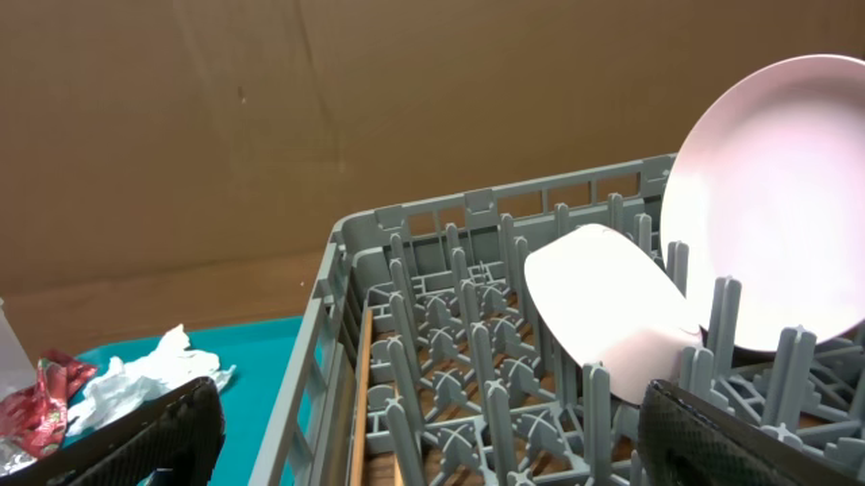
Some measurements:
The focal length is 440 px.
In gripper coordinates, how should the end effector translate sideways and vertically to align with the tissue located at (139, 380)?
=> left by 253 mm, down by 197 mm
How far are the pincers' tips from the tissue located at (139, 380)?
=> 389 mm
